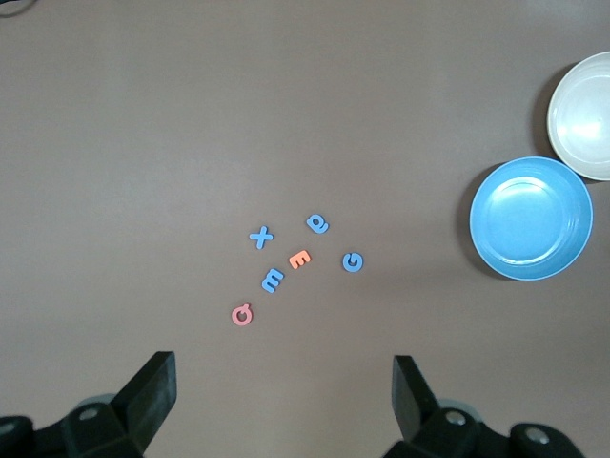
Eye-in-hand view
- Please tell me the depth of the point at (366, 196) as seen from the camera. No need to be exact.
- It's 608 mm away.
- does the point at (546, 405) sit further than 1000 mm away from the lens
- no
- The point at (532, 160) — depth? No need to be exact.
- Around 581 mm.
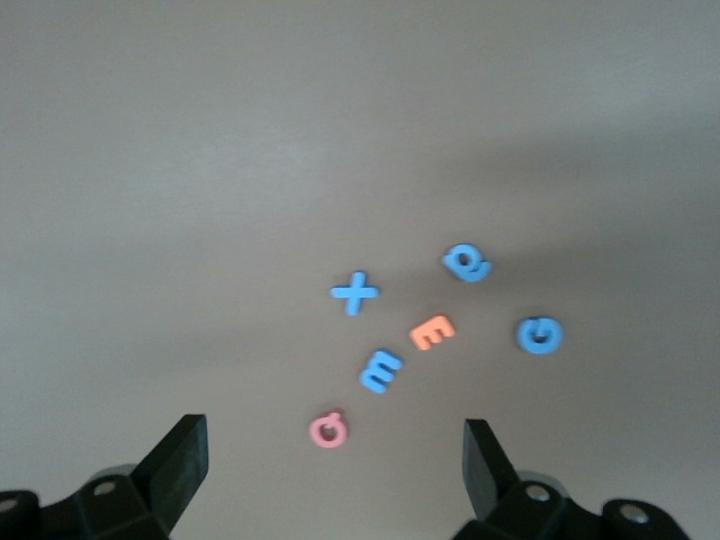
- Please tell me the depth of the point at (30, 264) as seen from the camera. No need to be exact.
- It's 400 mm away.
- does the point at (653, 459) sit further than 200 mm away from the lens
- yes
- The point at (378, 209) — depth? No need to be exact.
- Around 353 mm.
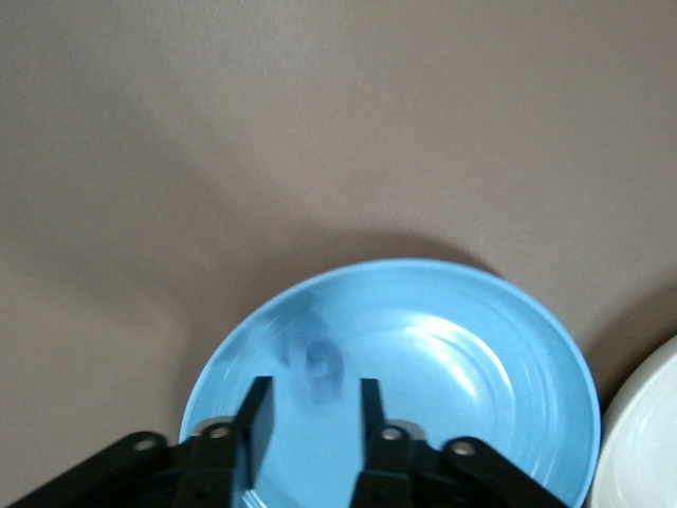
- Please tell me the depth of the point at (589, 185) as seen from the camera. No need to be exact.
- It's 193 mm away.
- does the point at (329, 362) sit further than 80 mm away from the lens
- yes
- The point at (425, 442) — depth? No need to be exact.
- Around 123 mm.
